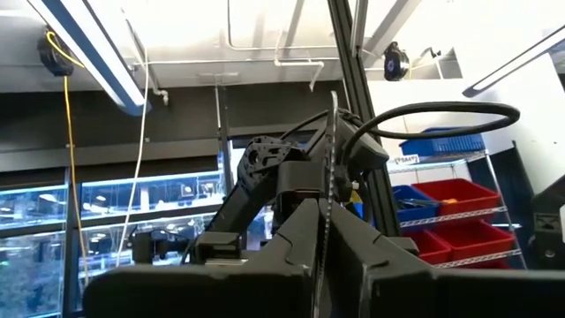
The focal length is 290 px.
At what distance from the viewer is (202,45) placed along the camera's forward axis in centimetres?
279.8

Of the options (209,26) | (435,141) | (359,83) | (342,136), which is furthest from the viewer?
(209,26)

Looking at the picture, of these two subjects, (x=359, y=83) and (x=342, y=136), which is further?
(x=359, y=83)

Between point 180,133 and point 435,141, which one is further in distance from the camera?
point 180,133

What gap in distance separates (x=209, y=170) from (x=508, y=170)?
9.003 ft

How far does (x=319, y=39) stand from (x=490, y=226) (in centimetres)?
230.4

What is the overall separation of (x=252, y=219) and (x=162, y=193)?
2892 millimetres

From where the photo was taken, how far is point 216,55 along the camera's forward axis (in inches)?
115.84

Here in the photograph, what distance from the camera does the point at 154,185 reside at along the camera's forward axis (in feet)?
9.831

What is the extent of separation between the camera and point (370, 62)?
3.152m

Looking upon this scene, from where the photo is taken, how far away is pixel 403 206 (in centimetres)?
215.9

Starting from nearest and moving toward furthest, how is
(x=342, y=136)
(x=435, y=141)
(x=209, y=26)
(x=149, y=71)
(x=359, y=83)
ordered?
1. (x=342, y=136)
2. (x=359, y=83)
3. (x=435, y=141)
4. (x=209, y=26)
5. (x=149, y=71)

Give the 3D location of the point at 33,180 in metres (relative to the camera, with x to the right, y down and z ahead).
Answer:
(-2.477, 0.186, 2.785)

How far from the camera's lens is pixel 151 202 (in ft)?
9.680

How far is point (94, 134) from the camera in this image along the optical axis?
9.441ft

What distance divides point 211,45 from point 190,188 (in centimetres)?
148.3

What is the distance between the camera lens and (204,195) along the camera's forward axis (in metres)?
3.056

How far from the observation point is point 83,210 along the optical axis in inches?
110.20

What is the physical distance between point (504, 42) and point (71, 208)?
4.222 metres

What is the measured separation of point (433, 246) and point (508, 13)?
1978mm

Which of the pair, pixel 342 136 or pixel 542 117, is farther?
pixel 542 117

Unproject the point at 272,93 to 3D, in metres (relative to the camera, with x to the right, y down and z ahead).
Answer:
(-0.157, -0.843, 3.518)

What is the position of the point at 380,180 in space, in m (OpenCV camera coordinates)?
(0.175, 0.034, 0.521)
